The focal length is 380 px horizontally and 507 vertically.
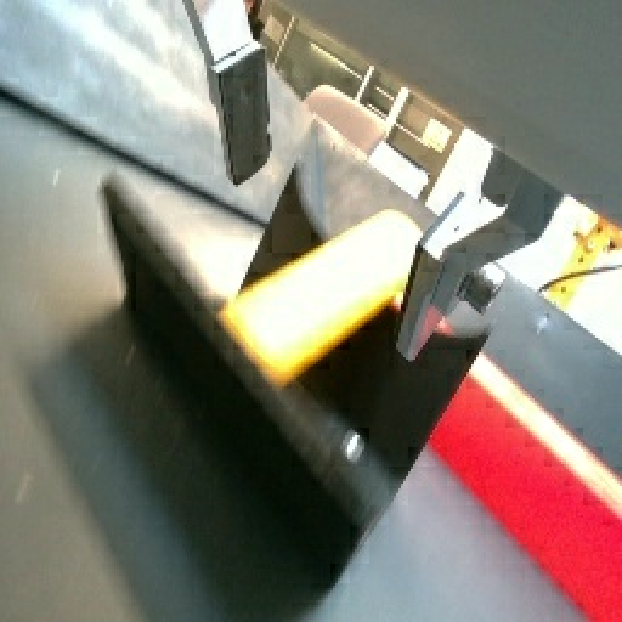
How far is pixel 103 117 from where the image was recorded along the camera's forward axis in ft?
0.972

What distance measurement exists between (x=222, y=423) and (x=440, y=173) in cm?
233.4

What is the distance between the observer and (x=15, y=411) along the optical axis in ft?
0.306

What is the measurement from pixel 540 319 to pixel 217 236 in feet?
1.513

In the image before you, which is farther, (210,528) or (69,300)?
(69,300)

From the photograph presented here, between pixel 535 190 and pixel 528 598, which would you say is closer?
pixel 535 190

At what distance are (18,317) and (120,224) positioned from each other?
37 millimetres

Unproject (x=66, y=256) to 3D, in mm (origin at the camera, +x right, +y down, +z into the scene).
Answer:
(-100, -17, 158)

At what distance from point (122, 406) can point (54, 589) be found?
0.048 m

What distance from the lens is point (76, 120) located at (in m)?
0.276

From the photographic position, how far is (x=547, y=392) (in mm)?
512

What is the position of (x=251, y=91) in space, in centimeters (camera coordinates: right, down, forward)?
(-2.2, -7.0, 16.1)

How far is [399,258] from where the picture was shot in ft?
0.547

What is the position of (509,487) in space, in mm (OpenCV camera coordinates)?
(132, 85, 242)

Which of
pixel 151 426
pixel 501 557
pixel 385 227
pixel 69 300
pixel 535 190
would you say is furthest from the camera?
pixel 501 557

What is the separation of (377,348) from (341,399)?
27 millimetres

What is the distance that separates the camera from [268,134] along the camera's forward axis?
180 millimetres

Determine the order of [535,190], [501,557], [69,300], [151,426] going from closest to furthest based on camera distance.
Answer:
1. [535,190]
2. [151,426]
3. [69,300]
4. [501,557]

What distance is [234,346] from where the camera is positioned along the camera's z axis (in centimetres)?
10.2

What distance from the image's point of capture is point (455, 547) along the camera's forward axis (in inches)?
7.18

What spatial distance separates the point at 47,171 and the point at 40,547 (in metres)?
0.184

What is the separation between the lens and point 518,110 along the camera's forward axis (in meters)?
0.064

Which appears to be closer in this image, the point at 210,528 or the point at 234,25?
the point at 210,528
